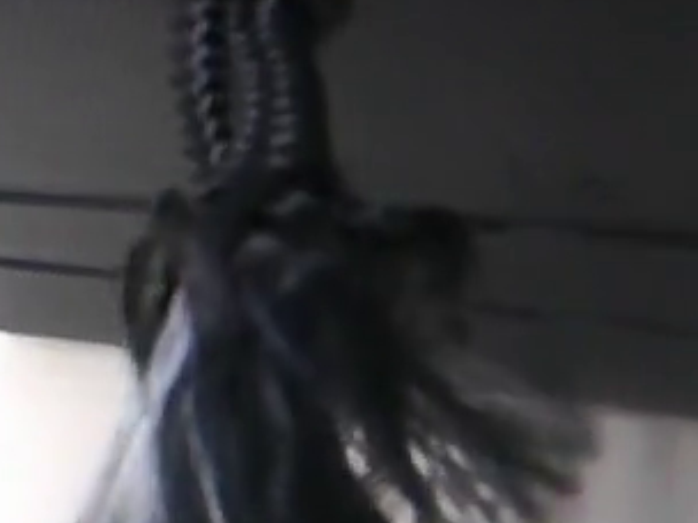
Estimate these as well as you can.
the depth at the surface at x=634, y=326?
About 22.6 cm.

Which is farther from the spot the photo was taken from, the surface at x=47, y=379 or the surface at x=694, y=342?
The surface at x=47, y=379.

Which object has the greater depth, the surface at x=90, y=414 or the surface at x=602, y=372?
The surface at x=90, y=414.

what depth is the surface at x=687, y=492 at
About 25.9 cm.

